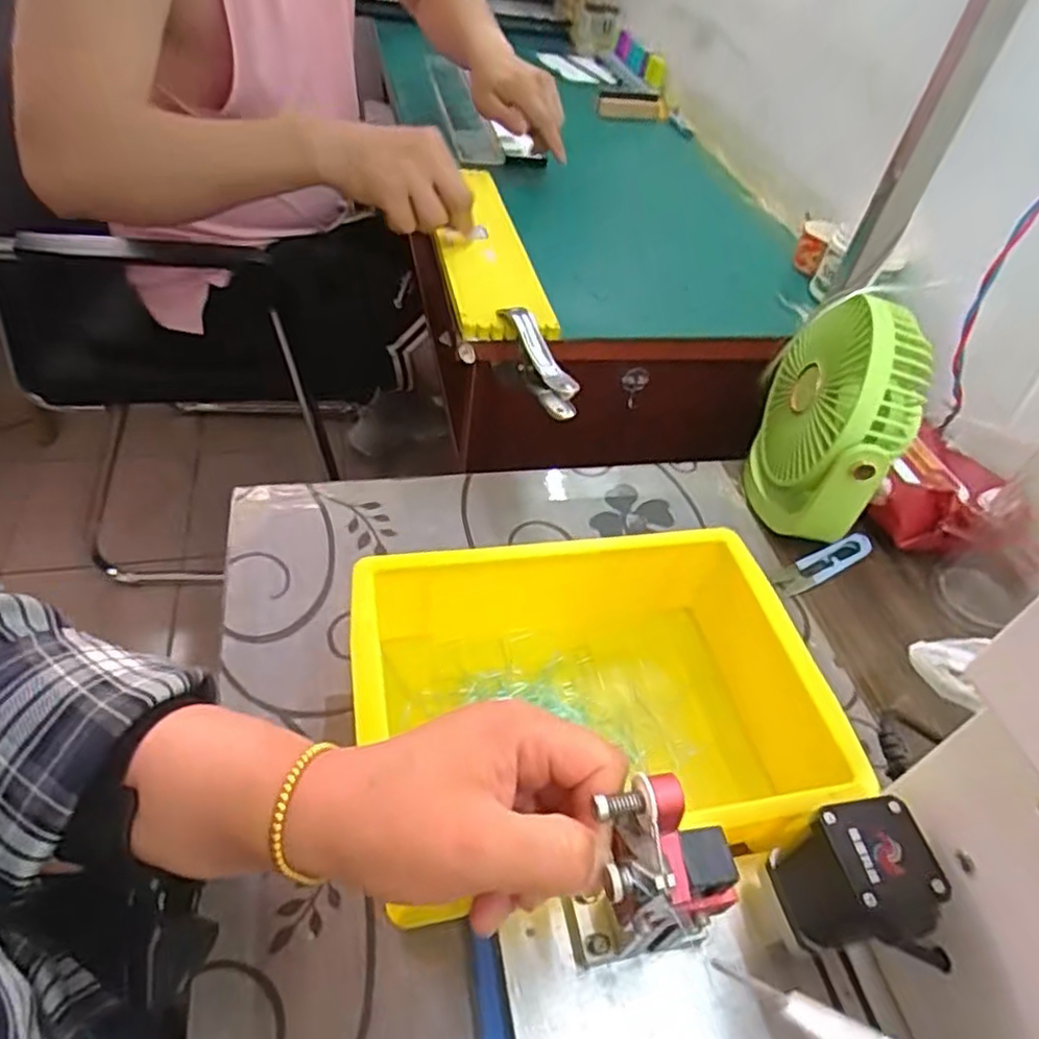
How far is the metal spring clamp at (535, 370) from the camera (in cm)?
55.6
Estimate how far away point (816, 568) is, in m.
0.537
